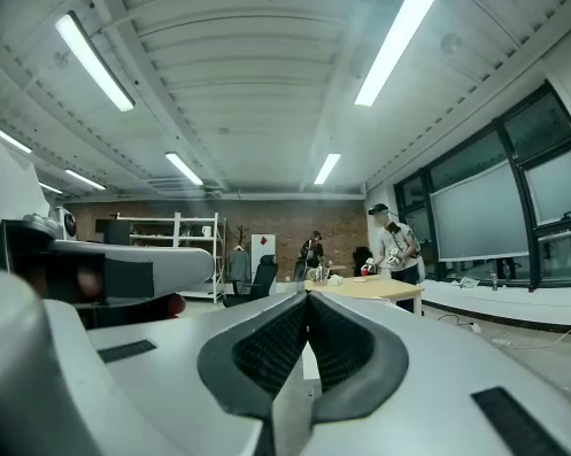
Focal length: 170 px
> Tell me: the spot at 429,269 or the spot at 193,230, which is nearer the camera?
the spot at 429,269
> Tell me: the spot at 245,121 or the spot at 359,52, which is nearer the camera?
the spot at 359,52
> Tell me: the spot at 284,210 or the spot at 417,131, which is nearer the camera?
the spot at 417,131
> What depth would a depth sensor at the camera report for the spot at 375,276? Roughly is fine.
2.0 m
